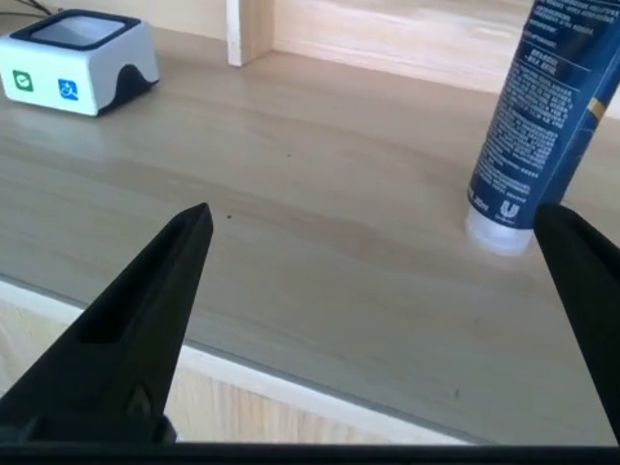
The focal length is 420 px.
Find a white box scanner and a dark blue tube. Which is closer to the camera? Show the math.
White box scanner: pixel (71, 58), depth ≈ 35.8 cm
Dark blue tube: pixel (554, 105), depth ≈ 21.2 cm
Depths: 21.2 < 35.8
Answer: dark blue tube
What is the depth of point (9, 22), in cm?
57.7
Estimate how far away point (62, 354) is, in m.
0.070
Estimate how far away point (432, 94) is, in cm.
52.4
